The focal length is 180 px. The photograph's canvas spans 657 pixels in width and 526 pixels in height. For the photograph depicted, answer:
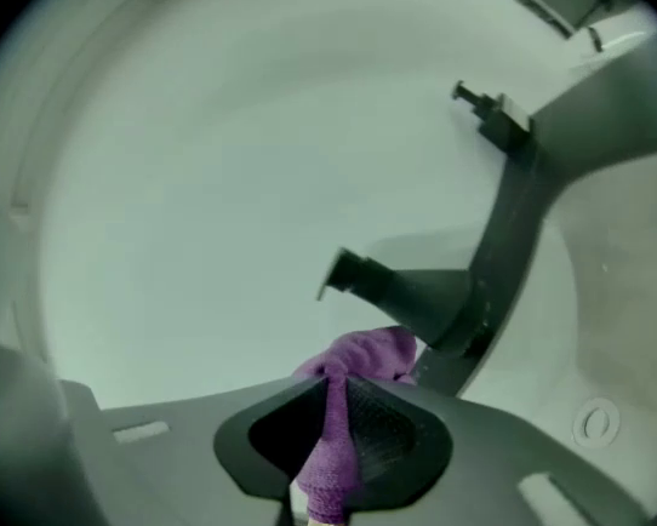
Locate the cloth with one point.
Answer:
(341,422)

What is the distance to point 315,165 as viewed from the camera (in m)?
0.245

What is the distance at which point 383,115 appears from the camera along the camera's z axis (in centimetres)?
24.0

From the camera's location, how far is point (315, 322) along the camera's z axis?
25.7 cm

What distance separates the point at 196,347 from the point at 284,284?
0.668 ft

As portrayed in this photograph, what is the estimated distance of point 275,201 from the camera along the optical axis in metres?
0.247

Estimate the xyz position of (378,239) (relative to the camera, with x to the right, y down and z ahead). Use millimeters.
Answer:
(69, -33, 248)

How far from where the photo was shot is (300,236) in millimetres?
250

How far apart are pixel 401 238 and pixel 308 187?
0.485ft

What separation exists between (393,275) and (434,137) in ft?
0.820

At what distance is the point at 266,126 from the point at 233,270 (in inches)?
8.71

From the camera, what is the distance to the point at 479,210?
0.243 meters

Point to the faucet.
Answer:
[434, 291]

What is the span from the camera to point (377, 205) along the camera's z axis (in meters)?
0.247

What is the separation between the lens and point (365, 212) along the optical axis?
9.74 inches

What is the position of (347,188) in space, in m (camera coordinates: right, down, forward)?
(0.025, -0.104, 0.246)
